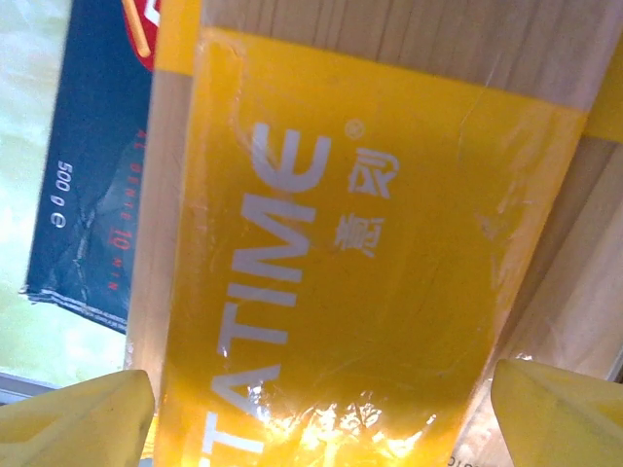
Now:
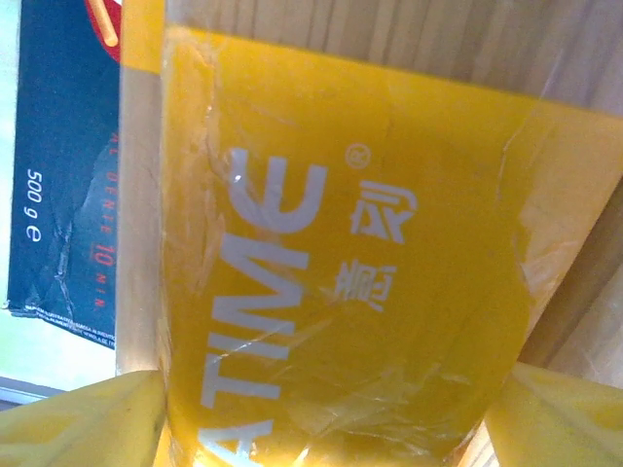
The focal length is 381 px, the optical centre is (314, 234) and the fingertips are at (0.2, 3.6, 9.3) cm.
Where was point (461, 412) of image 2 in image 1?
[441, 350]
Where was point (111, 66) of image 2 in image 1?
[142, 75]
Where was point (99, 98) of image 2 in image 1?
[129, 100]
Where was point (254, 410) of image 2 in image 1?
[264, 355]
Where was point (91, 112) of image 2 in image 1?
[121, 112]
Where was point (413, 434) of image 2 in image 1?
[400, 372]
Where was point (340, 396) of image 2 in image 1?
[338, 338]
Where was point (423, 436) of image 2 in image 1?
[409, 374]
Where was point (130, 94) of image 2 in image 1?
[161, 93]
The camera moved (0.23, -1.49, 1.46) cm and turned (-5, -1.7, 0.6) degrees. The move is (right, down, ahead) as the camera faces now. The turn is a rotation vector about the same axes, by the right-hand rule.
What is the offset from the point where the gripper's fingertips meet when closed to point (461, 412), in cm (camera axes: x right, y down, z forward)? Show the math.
In image 1: (441, 350)
Lens distortion: small
With the camera's turn undone = (441, 350) rotated by (5, 1.7, -0.6) degrees = (452, 314)
Parallax in y = 314 - 412 = -98 px
Pixels from centre = 314 - 234 = 80 px
Depth = (focal length × move down - pixels from centre × move ahead) / parallax = (381 × (-1.49) - 80 × 1.46) / (-98) = (-567.69 - 116.8) / (-98) = -684.49 / (-98) = 7.0 cm
Right of the camera = (x - centre x) × depth / focal length = (461 - 314) × 7.0 / 381 = 2.7 cm
Down from the camera = (y - centre y) × depth / focal length = (412 - 234) × 7.0 / 381 = 3.3 cm
Offset = (right, down, depth) - fingertips = (2.7, 3.3, 7.0) - (0.2, 3.6, 9.3) = (2.5, -0.3, -2.3) cm
If I closed now, would that point be between the fingertips? maybe
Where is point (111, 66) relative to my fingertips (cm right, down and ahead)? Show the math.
In image 1: (142, 75)
Lens distortion: small
With the camera's turn undone = (142, 75) rotated by (5, 1.7, -0.6) degrees = (147, 39)
Parallax in x = 147 - 111 = 36 px
Pixels from centre = 147 - 314 = -167 px
Depth = (focal length × move right - pixels from centre × move ahead) / parallax = (381 × 0.23 - (-167) × 1.46) / 36 = (87.63 - (-243.82)) / 36 = 331.45 / 36 = 9.2 cm
Right of the camera = (x - centre x) × depth / focal length = (111 - 314) × 9.2 / 381 = -4.9 cm
Down from the camera = (y - centre y) × depth / focal length = (66 - 234) × 9.2 / 381 = -4.1 cm
Offset = (right, down, depth) - fingertips = (-4.9, -4.1, 9.2) - (0.2, 3.6, 9.3) = (-5.1, -7.7, -0.1) cm
If I closed now, would that point be between the fingertips? no
